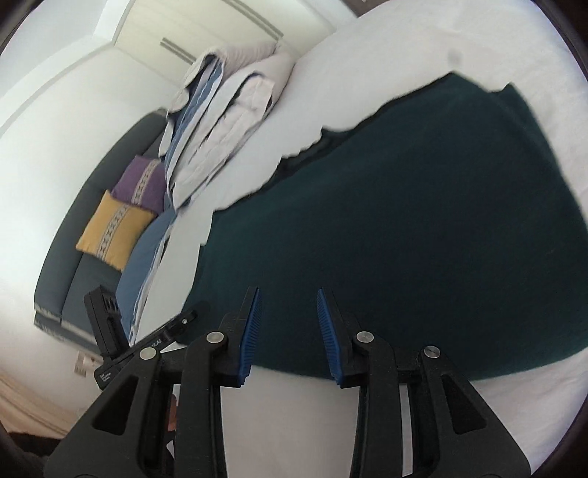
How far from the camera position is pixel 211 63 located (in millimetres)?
552

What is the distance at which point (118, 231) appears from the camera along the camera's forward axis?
1.108 m

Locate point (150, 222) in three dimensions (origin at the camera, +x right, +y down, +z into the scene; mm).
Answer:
(-889, -110, 1239)

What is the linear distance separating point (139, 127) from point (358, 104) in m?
2.163

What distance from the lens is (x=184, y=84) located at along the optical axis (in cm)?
60.5

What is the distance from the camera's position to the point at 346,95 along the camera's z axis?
29.2 cm

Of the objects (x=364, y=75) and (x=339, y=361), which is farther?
(x=364, y=75)

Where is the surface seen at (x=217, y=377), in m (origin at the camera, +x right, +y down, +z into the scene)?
(-0.025, 0.047, 0.064)

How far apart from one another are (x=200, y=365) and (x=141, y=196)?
60.32 inches

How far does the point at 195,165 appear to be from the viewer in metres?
0.720

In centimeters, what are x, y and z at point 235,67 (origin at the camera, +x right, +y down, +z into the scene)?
(-20.7, -66.0, 65.8)

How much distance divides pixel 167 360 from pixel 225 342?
0.024 m

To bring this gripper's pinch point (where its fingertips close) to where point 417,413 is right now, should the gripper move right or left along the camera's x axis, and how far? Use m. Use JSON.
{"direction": "right", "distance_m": 0.042}

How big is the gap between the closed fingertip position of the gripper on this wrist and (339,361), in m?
0.062

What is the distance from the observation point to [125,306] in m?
0.852

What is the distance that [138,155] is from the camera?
1467mm

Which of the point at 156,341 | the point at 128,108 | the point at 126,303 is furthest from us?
the point at 128,108

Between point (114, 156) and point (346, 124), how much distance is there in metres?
1.939

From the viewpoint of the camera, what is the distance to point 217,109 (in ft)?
1.955

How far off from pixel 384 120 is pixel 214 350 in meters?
0.246

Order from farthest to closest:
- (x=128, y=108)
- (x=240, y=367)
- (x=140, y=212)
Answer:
1. (x=128, y=108)
2. (x=140, y=212)
3. (x=240, y=367)

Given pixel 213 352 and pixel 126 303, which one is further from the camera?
pixel 126 303

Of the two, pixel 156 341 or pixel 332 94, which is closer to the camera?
pixel 156 341

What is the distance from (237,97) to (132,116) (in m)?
2.155

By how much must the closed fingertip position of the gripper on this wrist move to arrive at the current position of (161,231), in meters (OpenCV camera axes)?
(-0.635, -0.079, 0.853)

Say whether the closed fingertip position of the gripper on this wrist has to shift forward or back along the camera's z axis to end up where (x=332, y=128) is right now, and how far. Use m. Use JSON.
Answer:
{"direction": "forward", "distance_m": 0.139}

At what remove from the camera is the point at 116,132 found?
1.578m
